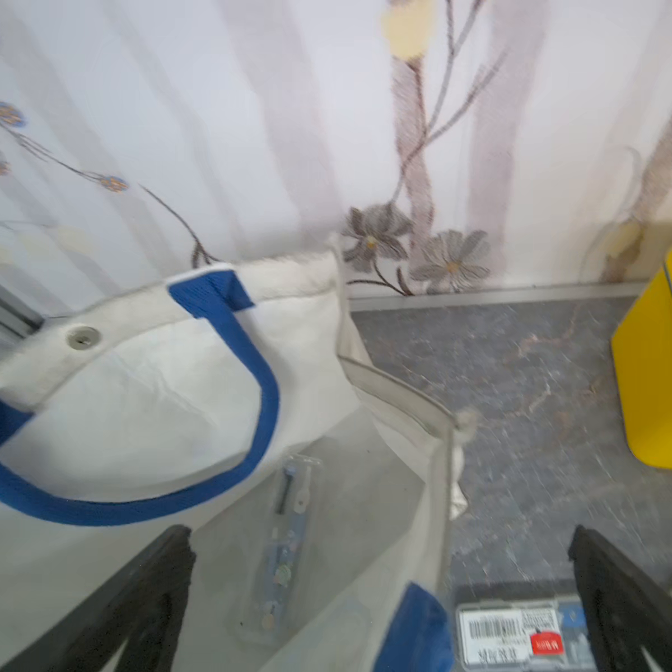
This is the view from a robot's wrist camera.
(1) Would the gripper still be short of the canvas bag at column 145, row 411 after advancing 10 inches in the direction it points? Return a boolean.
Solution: false
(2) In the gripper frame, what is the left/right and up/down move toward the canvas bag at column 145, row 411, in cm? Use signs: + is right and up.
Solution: (-16.3, -7.5)
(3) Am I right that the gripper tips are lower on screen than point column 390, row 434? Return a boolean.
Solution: true
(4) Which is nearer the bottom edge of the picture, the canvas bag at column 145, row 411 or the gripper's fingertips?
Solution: the gripper's fingertips
